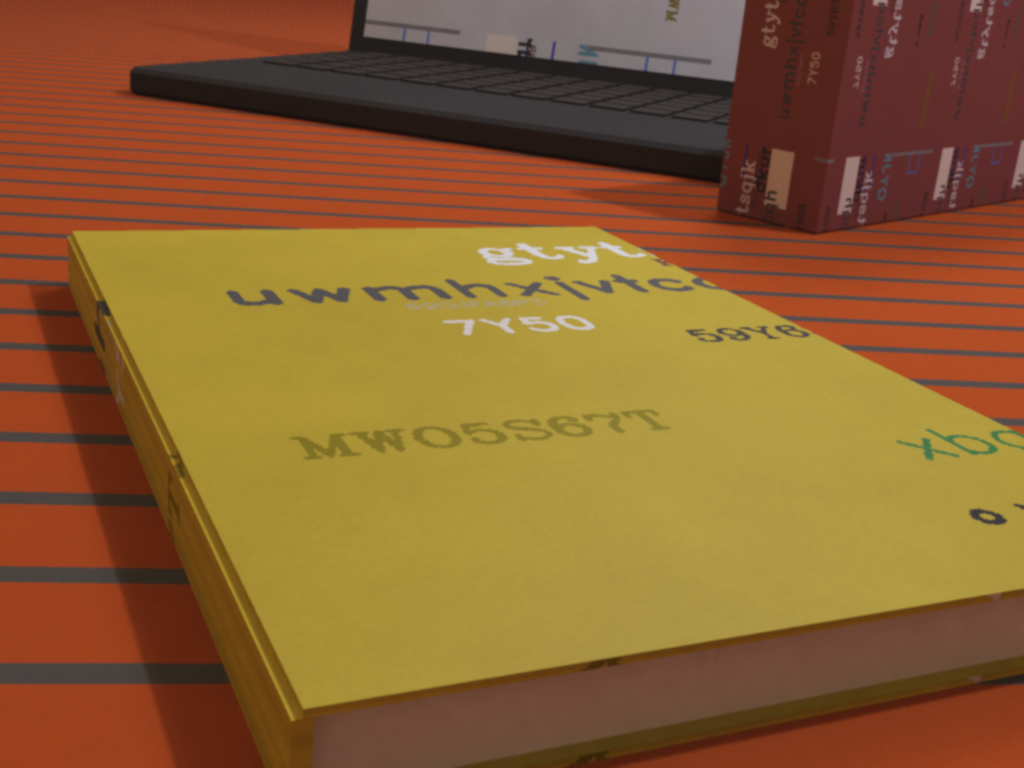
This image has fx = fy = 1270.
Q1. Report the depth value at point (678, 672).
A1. 13.0 cm

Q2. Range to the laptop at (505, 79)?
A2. 63.9 cm

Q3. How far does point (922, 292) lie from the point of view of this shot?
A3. 33.2 cm

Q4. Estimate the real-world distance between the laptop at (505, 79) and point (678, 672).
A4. 54.1 cm

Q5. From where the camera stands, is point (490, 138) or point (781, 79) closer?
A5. point (781, 79)

